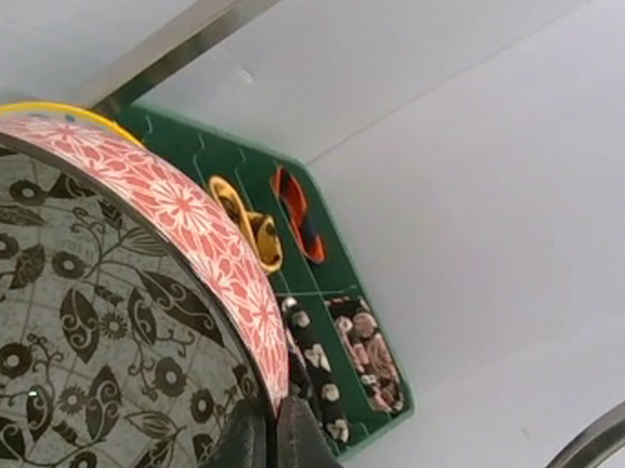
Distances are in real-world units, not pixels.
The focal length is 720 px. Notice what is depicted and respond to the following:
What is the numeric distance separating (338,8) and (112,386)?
361 mm

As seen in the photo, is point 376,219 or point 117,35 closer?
point 117,35

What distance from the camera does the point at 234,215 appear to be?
51.9 centimetres

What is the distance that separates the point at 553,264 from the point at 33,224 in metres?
0.496

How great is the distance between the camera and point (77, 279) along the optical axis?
0.191 metres

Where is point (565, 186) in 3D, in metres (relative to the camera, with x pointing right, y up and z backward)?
(0.206, 0.037, -0.601)

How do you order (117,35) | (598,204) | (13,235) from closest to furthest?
(13,235) → (117,35) → (598,204)

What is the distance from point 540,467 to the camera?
0.585 meters

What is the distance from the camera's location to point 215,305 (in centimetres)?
13.1

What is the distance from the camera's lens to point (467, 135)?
0.635 metres

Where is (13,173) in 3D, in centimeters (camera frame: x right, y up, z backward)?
(-7.1, 1.4, -17.0)

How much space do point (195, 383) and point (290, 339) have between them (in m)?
0.266

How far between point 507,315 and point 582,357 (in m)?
0.068

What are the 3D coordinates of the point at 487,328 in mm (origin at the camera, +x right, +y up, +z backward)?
(149, -82, -614)

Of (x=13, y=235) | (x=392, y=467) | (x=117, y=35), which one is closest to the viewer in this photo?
(x=13, y=235)

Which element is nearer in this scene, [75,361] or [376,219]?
[75,361]

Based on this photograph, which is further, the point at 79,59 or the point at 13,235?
the point at 79,59

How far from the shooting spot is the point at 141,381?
19.4 centimetres

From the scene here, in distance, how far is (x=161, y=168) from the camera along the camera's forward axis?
148 mm

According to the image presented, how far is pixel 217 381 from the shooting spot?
18.1 centimetres

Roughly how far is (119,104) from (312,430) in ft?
1.077

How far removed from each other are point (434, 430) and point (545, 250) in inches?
7.12

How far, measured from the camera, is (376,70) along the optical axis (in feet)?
1.928
